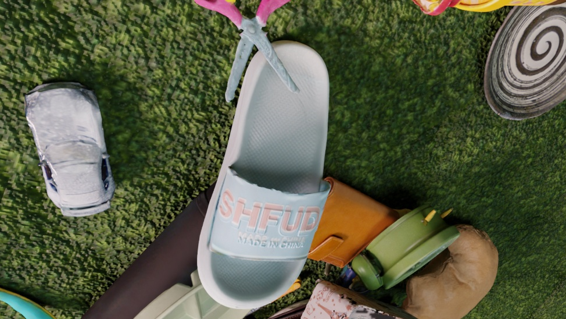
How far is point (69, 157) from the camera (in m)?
0.431
